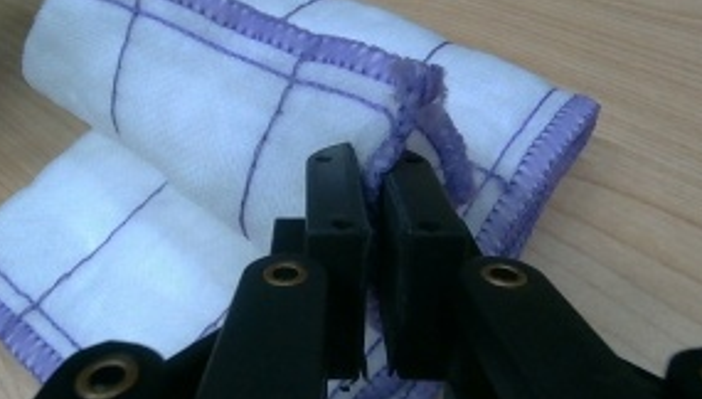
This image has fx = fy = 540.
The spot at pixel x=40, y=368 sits 5.3 in from the camera.
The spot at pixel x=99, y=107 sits 5.3 in from the camera.
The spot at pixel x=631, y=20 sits 7.4 in from the camera.
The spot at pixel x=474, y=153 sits 5.3 in from the camera.
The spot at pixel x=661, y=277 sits 5.5 in from the camera.
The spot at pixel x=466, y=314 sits 2.7 in from the camera.
